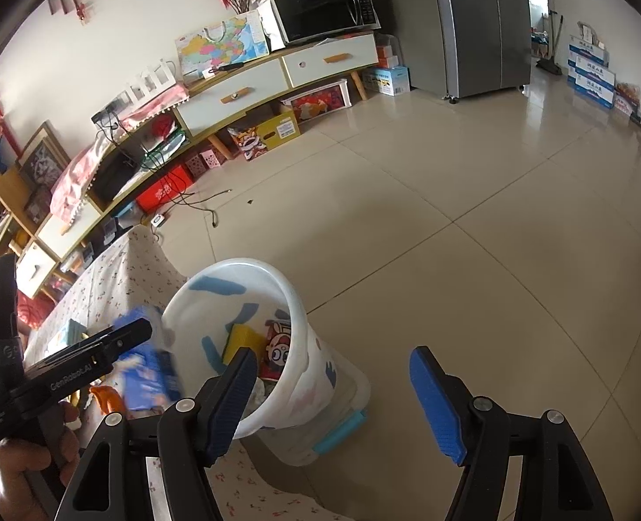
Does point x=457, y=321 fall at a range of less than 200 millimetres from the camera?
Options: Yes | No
No
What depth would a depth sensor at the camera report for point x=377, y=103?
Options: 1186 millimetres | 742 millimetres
1186 millimetres
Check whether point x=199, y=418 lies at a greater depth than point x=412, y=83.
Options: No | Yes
No
